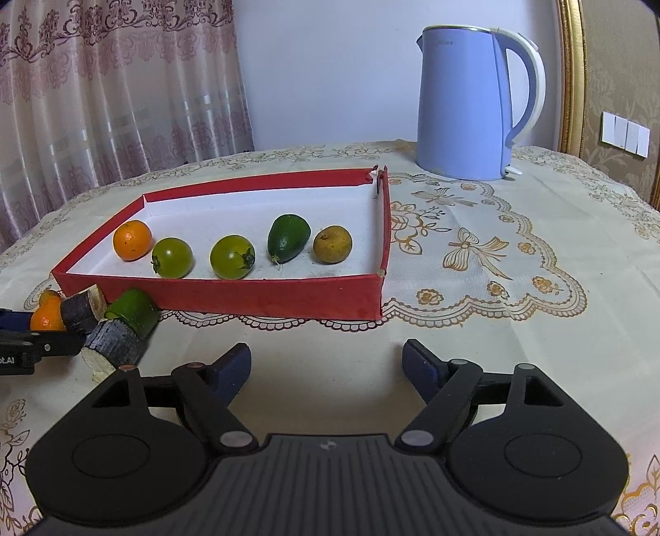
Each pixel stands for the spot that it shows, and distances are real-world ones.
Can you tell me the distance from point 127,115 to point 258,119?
58.1cm

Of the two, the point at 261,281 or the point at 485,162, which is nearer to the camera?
the point at 261,281

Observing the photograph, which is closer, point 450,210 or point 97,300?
point 97,300

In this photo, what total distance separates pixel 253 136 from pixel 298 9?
0.609 meters

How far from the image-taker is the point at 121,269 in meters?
0.263

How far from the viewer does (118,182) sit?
63.2 cm

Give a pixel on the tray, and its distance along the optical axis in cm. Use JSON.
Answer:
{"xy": [268, 295], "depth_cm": 17.9}

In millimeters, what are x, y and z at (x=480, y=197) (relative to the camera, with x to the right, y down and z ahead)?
(185, -93, 332)

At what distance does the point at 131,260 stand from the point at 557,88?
102.7 cm

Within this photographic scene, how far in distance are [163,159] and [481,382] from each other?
115.2 cm

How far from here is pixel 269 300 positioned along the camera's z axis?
182 millimetres

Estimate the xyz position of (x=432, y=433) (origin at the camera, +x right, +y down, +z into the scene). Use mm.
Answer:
(23, 34, 58)

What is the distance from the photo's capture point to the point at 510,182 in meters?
0.371

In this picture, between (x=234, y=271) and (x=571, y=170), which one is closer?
(x=234, y=271)

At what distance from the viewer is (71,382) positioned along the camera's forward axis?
150 millimetres

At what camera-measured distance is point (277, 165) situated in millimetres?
499

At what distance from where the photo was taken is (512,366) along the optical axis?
0.469ft

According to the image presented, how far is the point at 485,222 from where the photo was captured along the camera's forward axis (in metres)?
0.275

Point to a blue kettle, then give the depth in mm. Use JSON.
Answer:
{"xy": [466, 107], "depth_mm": 339}
